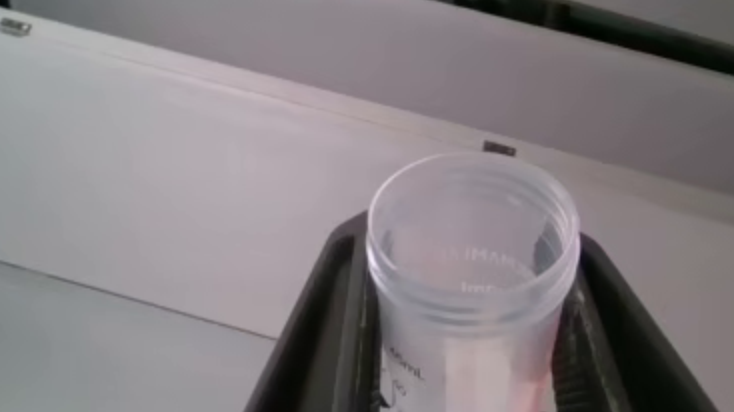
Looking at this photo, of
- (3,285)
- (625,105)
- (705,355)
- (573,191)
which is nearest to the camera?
(573,191)

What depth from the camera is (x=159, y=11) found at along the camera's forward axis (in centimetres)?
114.0

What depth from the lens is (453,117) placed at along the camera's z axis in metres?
1.090

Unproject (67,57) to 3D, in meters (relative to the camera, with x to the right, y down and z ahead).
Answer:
(-0.409, -0.201, 0.926)

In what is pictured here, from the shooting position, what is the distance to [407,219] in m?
0.116

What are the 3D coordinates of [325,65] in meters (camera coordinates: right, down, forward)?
(-0.067, -0.233, 1.112)

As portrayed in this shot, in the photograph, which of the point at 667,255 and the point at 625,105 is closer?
the point at 667,255

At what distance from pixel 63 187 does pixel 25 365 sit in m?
0.317

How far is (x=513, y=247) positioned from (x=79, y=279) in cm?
112.9

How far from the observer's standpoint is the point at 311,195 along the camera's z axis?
3.064 ft

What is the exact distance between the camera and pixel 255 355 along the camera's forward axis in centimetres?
106.7

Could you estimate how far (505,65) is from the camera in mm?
1051

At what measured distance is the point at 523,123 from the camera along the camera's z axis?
3.503ft

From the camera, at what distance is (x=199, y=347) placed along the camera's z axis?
1.077m

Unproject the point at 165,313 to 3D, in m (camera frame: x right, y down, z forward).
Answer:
(-0.339, 0.183, 1.098)

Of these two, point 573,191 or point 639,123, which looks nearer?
point 573,191

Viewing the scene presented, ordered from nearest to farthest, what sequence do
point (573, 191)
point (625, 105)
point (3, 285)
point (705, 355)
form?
point (573, 191)
point (705, 355)
point (625, 105)
point (3, 285)

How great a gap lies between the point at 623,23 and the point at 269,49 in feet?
2.661

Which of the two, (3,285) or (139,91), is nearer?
(139,91)

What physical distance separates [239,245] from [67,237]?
0.302 m

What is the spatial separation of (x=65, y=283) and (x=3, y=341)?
0.457ft

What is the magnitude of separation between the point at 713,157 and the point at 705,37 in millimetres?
497

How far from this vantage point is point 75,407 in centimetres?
106.1
